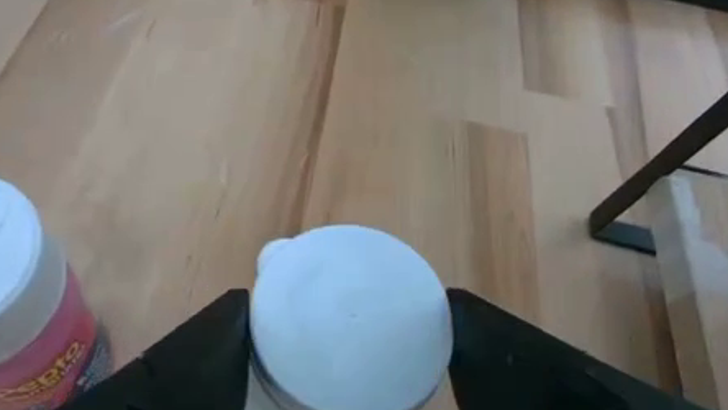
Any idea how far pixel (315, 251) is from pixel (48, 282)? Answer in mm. Roughly 55mm in a straight line.
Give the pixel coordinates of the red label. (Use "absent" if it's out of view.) (38, 366)
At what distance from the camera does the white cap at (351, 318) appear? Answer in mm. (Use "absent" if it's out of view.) The depth is 97mm.
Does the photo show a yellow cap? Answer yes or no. No
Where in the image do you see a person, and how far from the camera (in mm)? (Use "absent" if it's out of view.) absent
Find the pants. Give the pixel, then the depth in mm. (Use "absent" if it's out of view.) absent
